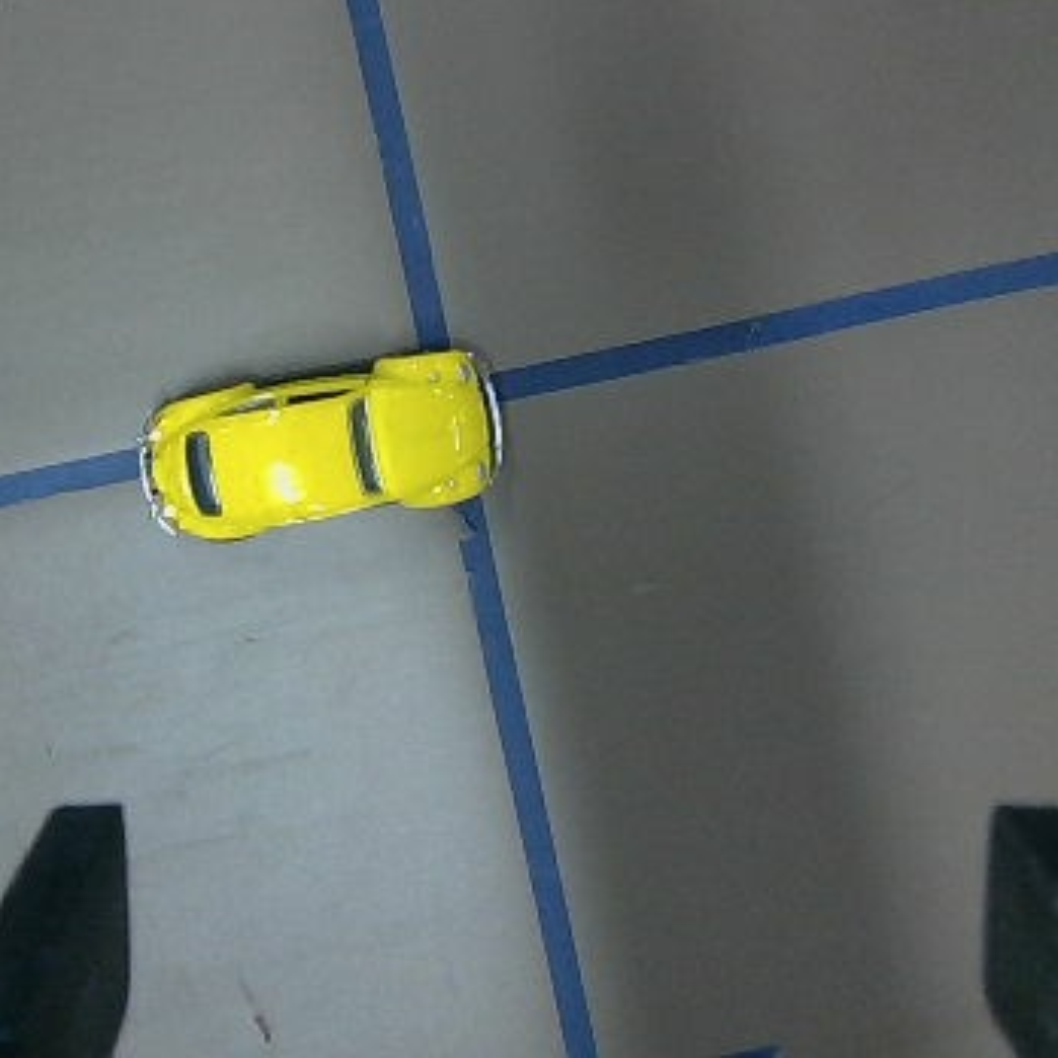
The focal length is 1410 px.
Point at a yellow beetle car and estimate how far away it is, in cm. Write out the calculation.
Pixel: (250, 457)
Edges: (140, 475), (501, 418)
Size in pixels = √((501 - 140)² + (475 - 418)²) = 365 px
Actual size ≈ 11.3 cm
Distance = focal length · actual size / size in pixels = 1410 · 11.3 / 365 = 43.7 cm
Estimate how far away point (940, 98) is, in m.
0.44
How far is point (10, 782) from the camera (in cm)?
46.1
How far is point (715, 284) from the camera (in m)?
0.45
